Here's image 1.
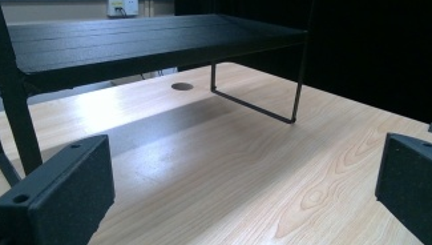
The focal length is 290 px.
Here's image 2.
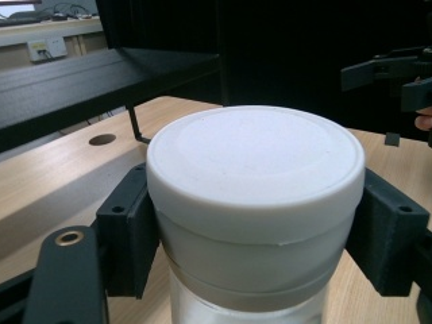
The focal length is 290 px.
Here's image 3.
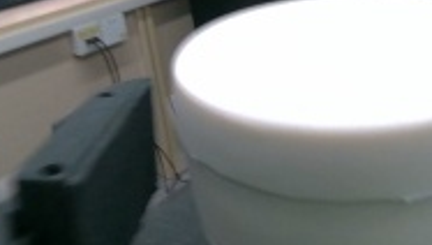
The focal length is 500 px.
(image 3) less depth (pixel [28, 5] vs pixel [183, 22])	Pixel [28, 5].
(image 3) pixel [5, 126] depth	57 in.
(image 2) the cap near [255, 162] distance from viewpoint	3 in.
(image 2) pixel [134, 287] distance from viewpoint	3 in.
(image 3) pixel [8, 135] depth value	57 in.
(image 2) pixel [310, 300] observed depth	3 in.
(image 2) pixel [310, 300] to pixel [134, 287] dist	2 in.
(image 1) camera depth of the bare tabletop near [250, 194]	14 in.
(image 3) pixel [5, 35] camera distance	53 in.
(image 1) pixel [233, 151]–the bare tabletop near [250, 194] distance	4 in.
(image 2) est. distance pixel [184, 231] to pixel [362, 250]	2 in.
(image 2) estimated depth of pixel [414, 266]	3 in.
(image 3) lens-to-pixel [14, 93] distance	56 in.
